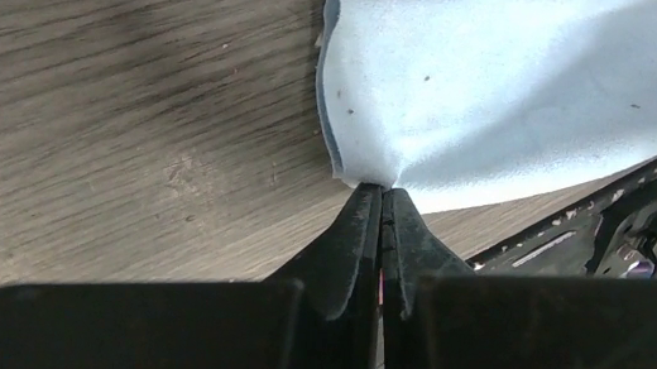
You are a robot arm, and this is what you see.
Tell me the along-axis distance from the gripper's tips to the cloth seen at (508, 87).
about 30 millimetres

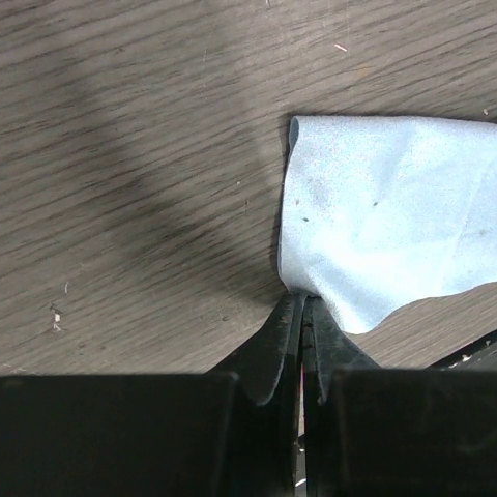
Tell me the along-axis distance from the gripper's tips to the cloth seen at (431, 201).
about 26 millimetres

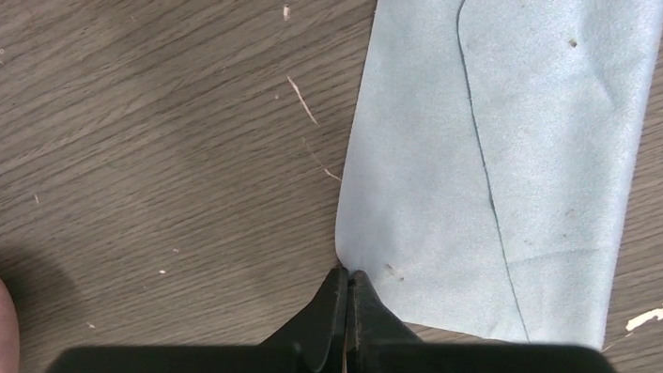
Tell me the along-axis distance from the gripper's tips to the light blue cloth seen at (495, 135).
about 23 millimetres

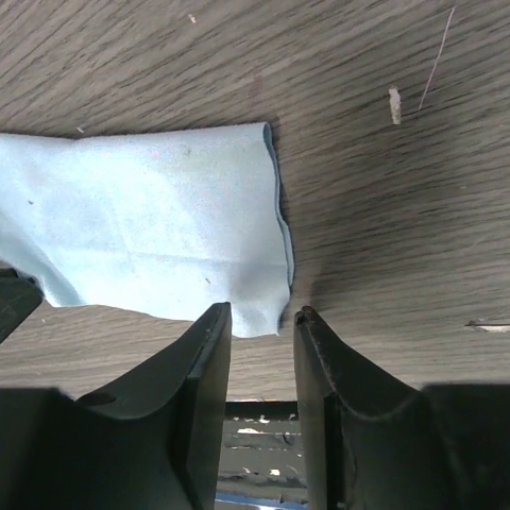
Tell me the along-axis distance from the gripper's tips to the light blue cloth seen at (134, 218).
about 28 millimetres

